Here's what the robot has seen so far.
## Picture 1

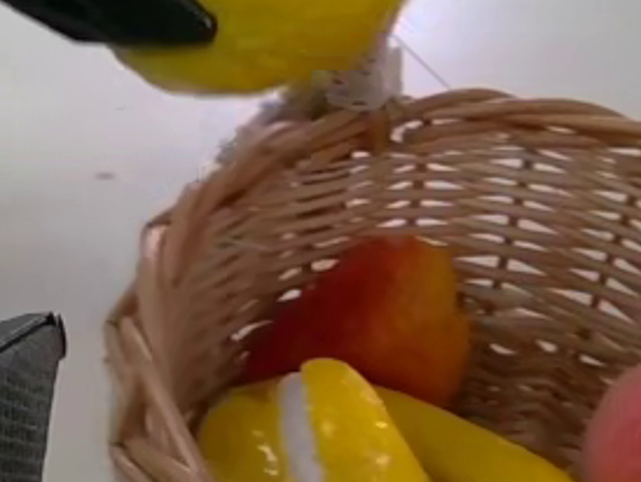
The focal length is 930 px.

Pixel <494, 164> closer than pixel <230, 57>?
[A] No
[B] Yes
[A] No

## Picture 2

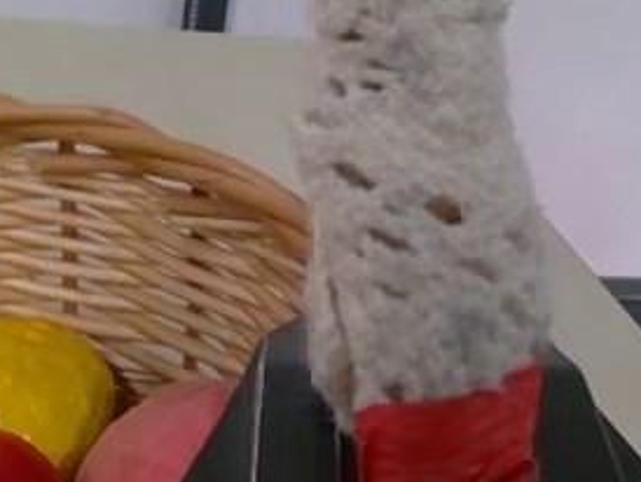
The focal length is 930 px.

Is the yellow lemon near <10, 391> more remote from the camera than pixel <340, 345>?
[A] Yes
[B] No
[A] Yes

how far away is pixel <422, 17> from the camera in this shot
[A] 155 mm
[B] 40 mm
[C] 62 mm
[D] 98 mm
[C] 62 mm

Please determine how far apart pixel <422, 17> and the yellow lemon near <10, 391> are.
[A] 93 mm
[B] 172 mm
[B] 172 mm

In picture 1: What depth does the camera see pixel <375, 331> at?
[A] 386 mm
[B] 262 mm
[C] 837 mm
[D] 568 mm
[B] 262 mm

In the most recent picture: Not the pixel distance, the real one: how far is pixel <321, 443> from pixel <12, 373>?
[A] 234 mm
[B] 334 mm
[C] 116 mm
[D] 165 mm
[D] 165 mm

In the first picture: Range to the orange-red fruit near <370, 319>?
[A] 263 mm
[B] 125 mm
[A] 263 mm

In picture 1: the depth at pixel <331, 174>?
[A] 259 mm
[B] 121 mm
[A] 259 mm

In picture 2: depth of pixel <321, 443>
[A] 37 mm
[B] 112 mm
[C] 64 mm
[C] 64 mm

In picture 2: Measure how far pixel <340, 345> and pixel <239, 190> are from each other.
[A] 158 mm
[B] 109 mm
[A] 158 mm

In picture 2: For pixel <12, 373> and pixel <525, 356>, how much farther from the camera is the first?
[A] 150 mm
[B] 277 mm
[A] 150 mm

